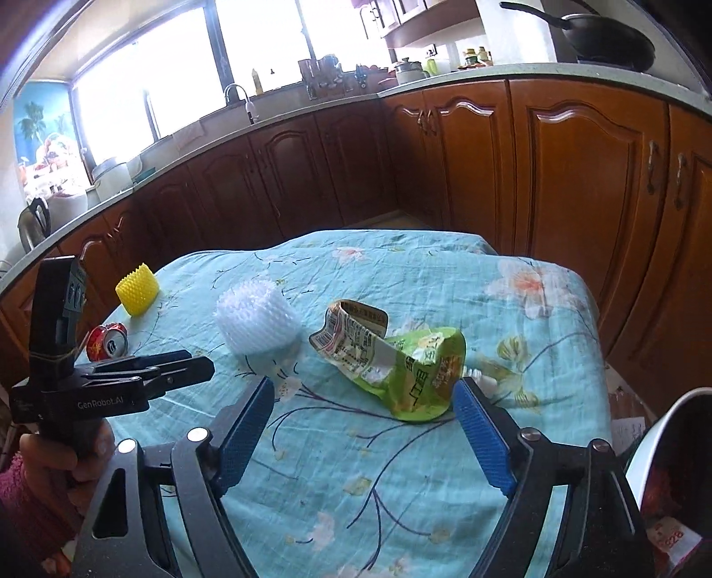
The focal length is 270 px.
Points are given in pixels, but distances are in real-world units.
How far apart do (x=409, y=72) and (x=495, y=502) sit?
172.9 centimetres

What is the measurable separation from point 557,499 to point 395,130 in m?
1.460

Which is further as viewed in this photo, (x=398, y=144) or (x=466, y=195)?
(x=398, y=144)

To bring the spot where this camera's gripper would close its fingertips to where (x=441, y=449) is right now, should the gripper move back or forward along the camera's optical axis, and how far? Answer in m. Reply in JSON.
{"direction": "forward", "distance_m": 0.023}

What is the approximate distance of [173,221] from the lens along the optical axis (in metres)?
1.166

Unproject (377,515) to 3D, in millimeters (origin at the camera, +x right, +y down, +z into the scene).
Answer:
(9, 124, 127)

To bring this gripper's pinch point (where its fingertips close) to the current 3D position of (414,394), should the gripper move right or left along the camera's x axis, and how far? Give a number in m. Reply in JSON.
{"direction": "right", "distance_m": 0.036}

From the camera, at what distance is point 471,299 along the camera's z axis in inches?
9.90

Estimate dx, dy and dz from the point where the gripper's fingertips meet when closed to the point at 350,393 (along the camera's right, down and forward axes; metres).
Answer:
(-0.010, 0.032, 0.075)

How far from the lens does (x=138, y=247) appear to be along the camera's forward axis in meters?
1.016

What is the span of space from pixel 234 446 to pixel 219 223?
147.8 centimetres

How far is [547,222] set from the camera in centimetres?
62.0

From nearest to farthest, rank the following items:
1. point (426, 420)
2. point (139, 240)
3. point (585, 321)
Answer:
point (426, 420), point (585, 321), point (139, 240)

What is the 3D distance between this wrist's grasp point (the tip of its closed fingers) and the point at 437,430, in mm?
76

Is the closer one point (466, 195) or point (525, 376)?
point (525, 376)

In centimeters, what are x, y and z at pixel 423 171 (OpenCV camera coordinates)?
(28.5, -61.4, 113.5)

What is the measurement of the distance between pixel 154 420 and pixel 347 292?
26.5 cm

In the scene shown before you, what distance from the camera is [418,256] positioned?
1.079 ft

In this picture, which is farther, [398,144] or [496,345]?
[398,144]

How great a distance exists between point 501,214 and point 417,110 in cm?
59.1

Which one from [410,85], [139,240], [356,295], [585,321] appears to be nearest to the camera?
[585,321]

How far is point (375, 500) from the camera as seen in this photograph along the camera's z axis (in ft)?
0.441

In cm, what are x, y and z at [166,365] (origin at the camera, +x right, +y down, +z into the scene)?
(-13.4, 4.1, 15.0)

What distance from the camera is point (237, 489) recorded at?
151 millimetres

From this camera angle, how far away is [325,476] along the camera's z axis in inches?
6.09

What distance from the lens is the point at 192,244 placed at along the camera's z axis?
1.267 metres

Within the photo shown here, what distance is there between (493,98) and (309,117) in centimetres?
93.4
